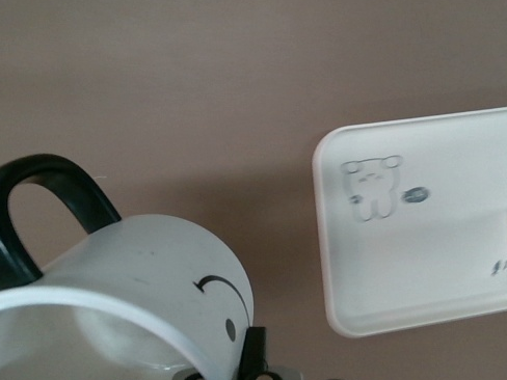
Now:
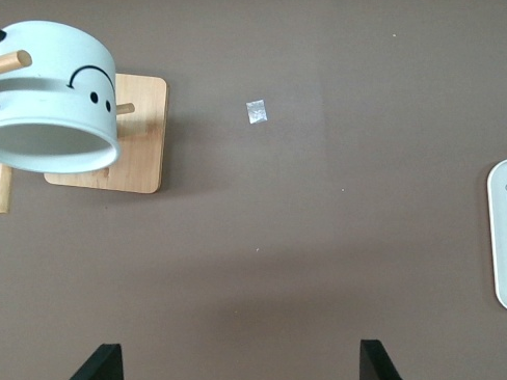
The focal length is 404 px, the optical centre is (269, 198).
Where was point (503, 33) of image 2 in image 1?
out of view
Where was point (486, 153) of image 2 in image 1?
[315, 116]
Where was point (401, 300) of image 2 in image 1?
hidden
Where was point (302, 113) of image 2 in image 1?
[17, 52]
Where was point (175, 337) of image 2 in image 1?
out of view
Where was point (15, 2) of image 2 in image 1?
out of view
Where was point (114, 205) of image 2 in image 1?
out of view
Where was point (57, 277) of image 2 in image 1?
out of view
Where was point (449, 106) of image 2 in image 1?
[257, 43]
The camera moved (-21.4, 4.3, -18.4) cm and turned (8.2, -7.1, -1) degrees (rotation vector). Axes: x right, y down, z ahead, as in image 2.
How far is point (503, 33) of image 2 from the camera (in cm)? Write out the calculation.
Match in image 1: out of view, so can't triangulate
Depth ≈ 55.4 cm
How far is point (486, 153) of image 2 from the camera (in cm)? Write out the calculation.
Match in image 1: (315, 116)
Lens distortion: small
Without the rotation = (315, 116) rotated by (-8.2, 7.1, 1) degrees = (366, 175)
Shift in x = 366 - 486 = -120 px
Pixels from centre = 366 - 269 = 97 px
Depth = (focal length · move right - pixels from centre · move ahead) / shift = (404 · (-21.4) - 97 · (-18.4)) / (-120) = (-8645.6 - (-1784.8)) / (-120) = -6860.8 / (-120) = 57.2 cm
